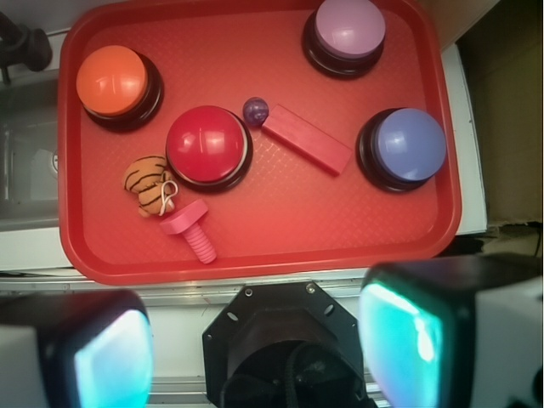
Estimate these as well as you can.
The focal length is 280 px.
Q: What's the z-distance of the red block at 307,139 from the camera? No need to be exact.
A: 28 centimetres
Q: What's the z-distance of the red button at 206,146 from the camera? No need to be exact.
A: 25 centimetres
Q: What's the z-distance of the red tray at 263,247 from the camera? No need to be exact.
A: 28 centimetres
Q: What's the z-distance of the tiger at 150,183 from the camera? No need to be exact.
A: 26 centimetres
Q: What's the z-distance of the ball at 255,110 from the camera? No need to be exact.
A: 27 centimetres
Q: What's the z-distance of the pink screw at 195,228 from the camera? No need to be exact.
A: 27 centimetres
